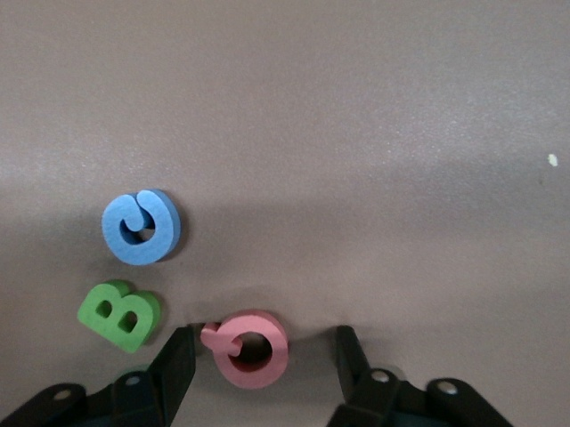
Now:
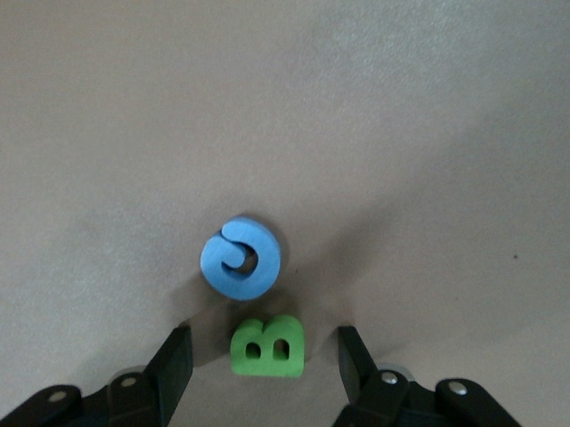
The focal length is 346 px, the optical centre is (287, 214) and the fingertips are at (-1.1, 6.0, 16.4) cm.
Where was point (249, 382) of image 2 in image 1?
[86, 333]
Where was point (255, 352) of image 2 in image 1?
[105, 311]
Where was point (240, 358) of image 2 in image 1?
[89, 309]
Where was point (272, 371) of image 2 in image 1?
[110, 335]
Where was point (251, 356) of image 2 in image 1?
[100, 312]
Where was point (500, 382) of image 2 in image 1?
out of view
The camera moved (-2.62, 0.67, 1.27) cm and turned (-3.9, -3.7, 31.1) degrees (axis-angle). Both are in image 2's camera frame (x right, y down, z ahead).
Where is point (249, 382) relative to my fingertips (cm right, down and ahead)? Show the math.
Same point in image 1: (86, 333)
Lens distortion: small
Without the rotation = (86, 333) rotated by (3.9, 3.7, -31.1) degrees = (197, 381)
Parallax in x = 197 - 249 = -52 px
Pixels from centre = 197 - 287 = -90 px
Depth = (focal length * move right - pixels from centre * move ahead) / parallax = (346 * (-2.62) - (-90) * 1.27) / (-52) = (-906.52 - (-114.3)) / (-52) = -792.22 / (-52) = 15.2 cm
Right of the camera = (x - centre x) * depth / focal length = (249 - 287) * 15.2 / 346 = -1.7 cm
Down from the camera = (y - centre y) * depth / focal length = (382 - 214) * 15.2 / 346 = 7.4 cm
Offset = (right, down, depth) - fingertips = (-1.7, 7.4, 15.2) - (-1.1, 6.0, 16.4) = (-0.6, 1.4, -1.2) cm
Would closing now pinch that exact spot? maybe
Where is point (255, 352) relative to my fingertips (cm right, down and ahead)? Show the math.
Same point in image 1: (105, 311)
Lens distortion: small
Without the rotation = (105, 311) rotated by (3.9, 3.7, -31.1) degrees = (201, 355)
Parallax in x = 201 - 255 = -54 px
Pixels from centre = 201 - 287 = -86 px
Depth = (focal length * move right - pixels from centre * move ahead) / parallax = (346 * (-2.62) - (-86) * 1.27) / (-54) = (-906.52 - (-109.22)) / (-54) = -797.3 / (-54) = 14.8 cm
Right of the camera = (x - centre x) * depth / focal length = (255 - 287) * 14.8 / 346 = -1.4 cm
Down from the camera = (y - centre y) * depth / focal length = (352 - 214) * 14.8 / 346 = 5.9 cm
Offset = (right, down, depth) - fingertips = (-1.4, 5.9, 14.8) - (-1.1, 6.0, 16.4) = (-0.3, -0.1, -1.6) cm
Would closing now pinch that exact spot? yes
